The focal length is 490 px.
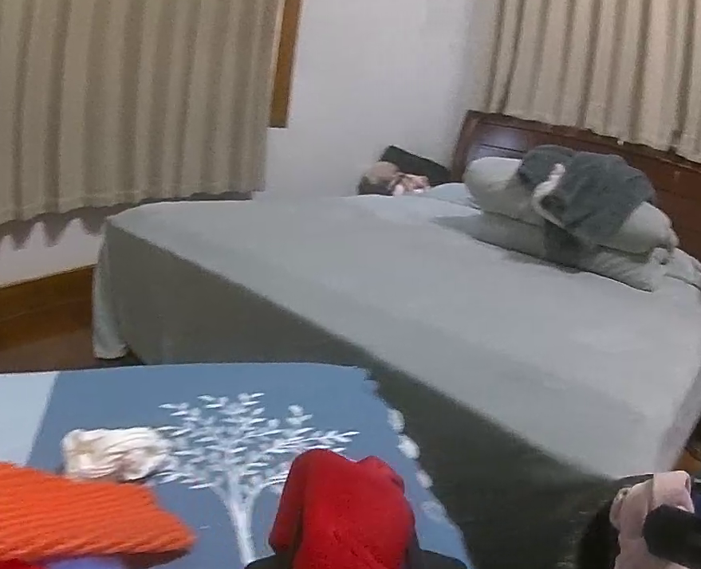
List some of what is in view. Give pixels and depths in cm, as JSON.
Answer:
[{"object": "red cloth scrap", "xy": [344, 567], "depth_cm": 8.4}]

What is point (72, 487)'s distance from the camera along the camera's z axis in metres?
0.23

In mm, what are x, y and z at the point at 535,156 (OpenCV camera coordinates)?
(619, -461, 1556)

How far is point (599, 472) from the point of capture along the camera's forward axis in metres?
0.49

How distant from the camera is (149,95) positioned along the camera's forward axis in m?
1.93

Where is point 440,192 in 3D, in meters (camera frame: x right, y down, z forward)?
(0.477, -0.507, 2.583)

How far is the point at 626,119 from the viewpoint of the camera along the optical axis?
2.15 m

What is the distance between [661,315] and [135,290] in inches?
60.19

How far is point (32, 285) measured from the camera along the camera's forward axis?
179.5 cm

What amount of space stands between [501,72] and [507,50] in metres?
0.15

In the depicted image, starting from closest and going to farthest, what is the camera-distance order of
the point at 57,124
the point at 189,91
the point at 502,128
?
1. the point at 57,124
2. the point at 189,91
3. the point at 502,128

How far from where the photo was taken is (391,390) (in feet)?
2.34

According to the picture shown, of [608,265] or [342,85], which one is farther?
[342,85]

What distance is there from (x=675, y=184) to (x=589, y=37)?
3.034ft

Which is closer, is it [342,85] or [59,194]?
[59,194]

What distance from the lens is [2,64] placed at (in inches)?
56.10

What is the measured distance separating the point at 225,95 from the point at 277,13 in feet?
1.76

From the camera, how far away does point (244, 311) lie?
992mm
